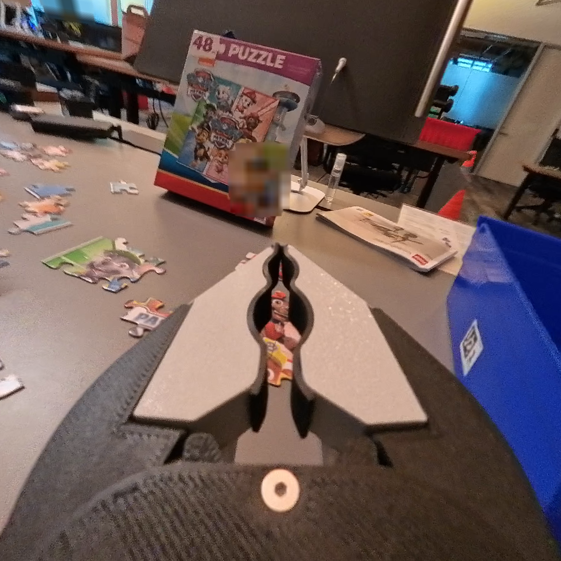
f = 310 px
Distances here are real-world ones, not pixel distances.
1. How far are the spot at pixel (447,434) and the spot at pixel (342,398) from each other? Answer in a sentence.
The spot at pixel (342,398) lies at a distance from the spot at pixel (447,434) of about 21 millimeters.
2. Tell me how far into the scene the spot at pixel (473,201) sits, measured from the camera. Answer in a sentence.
In camera coordinates, the spot at pixel (473,201) has a depth of 4478 millimeters.
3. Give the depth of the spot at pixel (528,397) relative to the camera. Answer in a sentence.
From the lens, the spot at pixel (528,397) is about 150 millimeters away.
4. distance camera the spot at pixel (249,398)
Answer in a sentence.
The spot at pixel (249,398) has a depth from the camera of 70 millimeters.
